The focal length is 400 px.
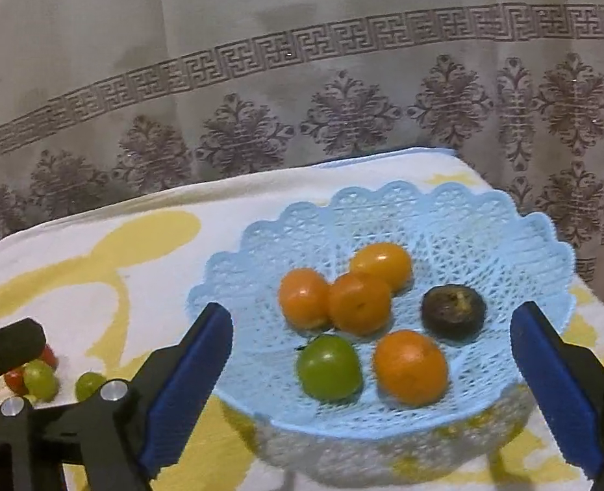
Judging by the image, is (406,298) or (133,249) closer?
(406,298)

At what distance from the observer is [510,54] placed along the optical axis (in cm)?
39.7

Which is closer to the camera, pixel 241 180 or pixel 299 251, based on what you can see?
pixel 299 251

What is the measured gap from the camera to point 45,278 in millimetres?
408

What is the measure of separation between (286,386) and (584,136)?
0.52 m

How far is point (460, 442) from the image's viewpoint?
163 mm

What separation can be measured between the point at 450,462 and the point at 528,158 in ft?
1.43

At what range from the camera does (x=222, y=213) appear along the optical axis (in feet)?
1.52

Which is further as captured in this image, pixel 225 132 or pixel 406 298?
pixel 225 132

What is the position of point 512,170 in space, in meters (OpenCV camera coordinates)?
(0.278, -0.097, 0.471)

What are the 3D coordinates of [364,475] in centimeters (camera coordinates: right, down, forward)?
(2.4, 10.8, 16.3)

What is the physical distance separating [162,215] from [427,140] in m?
0.39

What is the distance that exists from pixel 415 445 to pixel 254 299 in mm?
140

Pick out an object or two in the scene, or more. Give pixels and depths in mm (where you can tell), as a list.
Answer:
- light blue lattice basket [515,244]: 226 mm
- small red fruit [15,378]
- dark fruit [452,310]: 211 mm
- green fruit [328,367]: 195 mm

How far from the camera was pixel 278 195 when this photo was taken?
455 mm

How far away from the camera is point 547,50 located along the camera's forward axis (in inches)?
16.47

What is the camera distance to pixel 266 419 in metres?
0.15

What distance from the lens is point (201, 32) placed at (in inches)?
18.87
